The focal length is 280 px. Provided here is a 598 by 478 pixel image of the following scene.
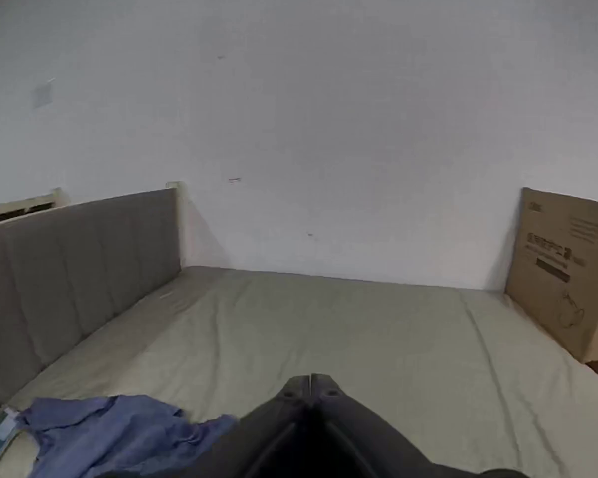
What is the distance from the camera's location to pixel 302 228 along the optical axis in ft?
3.760

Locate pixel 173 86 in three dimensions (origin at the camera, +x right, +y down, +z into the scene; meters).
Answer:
(-0.550, -0.677, 1.060)

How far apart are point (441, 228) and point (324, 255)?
0.507 m

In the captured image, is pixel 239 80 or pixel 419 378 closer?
pixel 419 378

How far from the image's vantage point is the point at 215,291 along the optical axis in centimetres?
97.3

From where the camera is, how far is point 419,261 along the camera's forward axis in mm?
1118

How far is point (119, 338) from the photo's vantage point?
0.627 meters

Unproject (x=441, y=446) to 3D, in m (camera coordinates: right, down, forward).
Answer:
(0.247, 0.357, 0.359)

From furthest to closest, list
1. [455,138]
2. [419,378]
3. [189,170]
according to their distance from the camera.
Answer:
[189,170] → [455,138] → [419,378]

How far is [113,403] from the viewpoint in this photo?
39.9 cm

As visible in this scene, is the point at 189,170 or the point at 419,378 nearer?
the point at 419,378

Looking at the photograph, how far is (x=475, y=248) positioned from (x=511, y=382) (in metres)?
0.704

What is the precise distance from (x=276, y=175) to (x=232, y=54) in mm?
564

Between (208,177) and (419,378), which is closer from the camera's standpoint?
(419,378)

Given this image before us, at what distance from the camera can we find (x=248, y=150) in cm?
109.7

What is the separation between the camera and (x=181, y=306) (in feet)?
2.746

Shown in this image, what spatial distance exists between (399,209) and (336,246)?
0.985 feet

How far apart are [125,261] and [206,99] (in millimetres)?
724

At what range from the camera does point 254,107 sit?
3.463 feet

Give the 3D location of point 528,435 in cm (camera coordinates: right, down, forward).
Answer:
(44.9, 37.3, 33.4)

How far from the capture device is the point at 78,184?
1.205 meters

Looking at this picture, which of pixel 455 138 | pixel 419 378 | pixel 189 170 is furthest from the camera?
pixel 189 170

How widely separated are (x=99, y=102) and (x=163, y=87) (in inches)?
15.69
